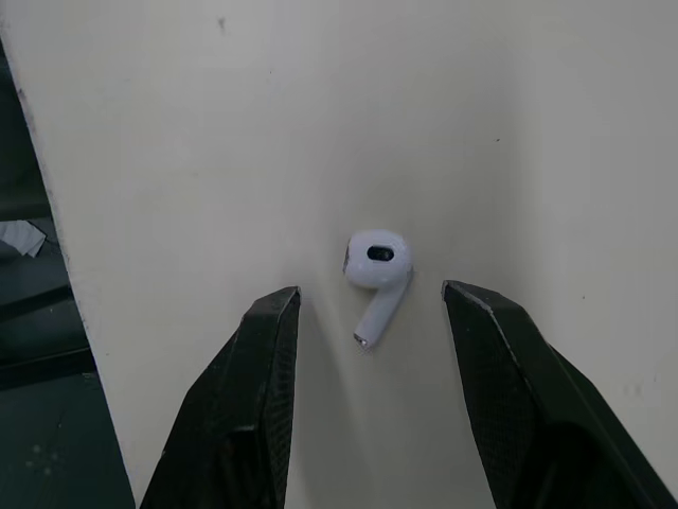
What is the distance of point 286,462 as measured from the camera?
7.8 cm

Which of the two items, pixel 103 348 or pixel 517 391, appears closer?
pixel 517 391

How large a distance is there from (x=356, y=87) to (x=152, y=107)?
56 millimetres

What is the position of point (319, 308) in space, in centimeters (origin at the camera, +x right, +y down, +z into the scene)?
(-0.6, 1.5, 11.8)

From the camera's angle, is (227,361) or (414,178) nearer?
(227,361)

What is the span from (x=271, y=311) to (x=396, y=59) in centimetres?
7.5

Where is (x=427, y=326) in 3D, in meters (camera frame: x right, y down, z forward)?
(0.025, 0.020, 0.119)

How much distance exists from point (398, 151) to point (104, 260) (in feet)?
0.294

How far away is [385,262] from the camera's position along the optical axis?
0.113m

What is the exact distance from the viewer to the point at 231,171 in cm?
11.4

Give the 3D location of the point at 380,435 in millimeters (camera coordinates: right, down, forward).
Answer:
(12, 53, 122)

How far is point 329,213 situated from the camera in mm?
115

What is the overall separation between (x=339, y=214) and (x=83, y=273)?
0.076 m

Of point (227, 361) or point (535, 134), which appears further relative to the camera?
point (535, 134)

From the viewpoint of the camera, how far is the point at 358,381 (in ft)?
0.396

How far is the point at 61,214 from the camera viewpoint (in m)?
0.117

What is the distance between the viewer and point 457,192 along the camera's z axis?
0.380 ft

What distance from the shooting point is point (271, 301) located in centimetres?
9.6

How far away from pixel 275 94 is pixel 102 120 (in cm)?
4.9

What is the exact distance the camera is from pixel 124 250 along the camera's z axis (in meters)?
0.118

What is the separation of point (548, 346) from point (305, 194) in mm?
71
